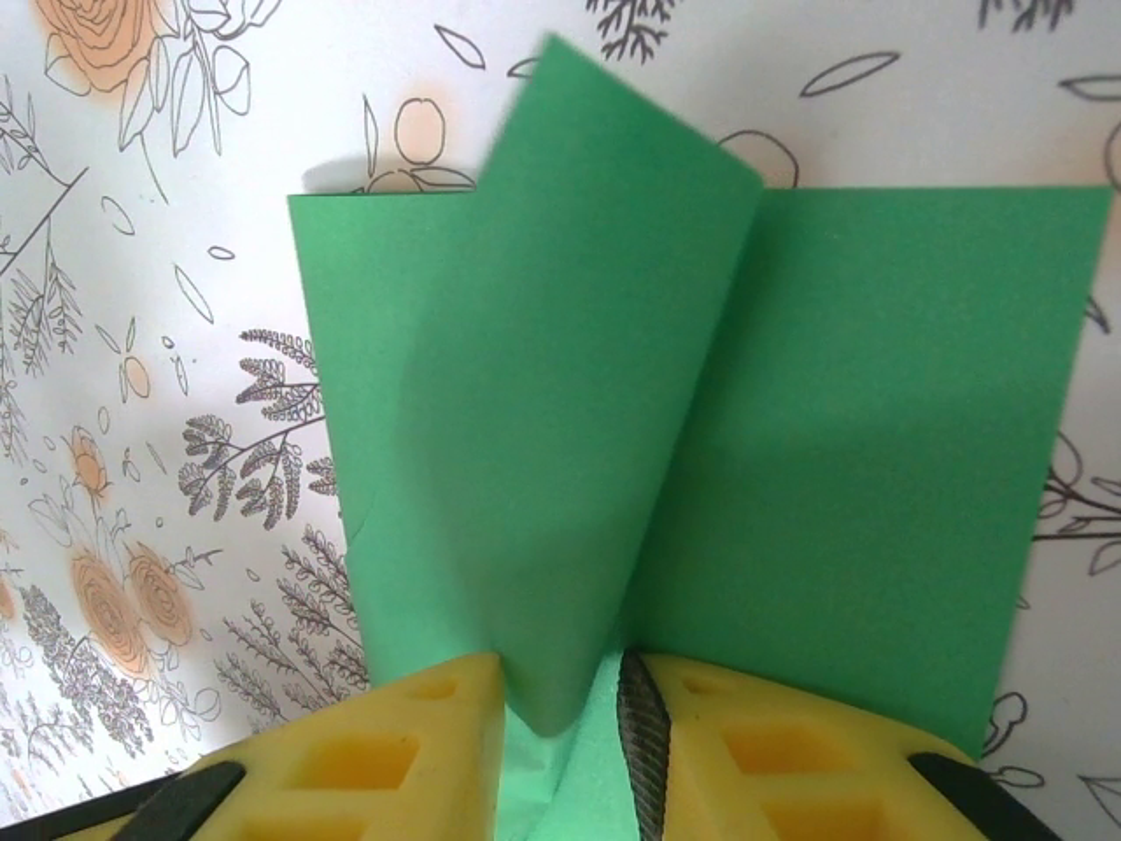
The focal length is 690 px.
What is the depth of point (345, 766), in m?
0.07
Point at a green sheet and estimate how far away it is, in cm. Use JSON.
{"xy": [522, 349], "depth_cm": 8.0}
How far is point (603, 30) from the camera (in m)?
0.07
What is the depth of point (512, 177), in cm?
7.5
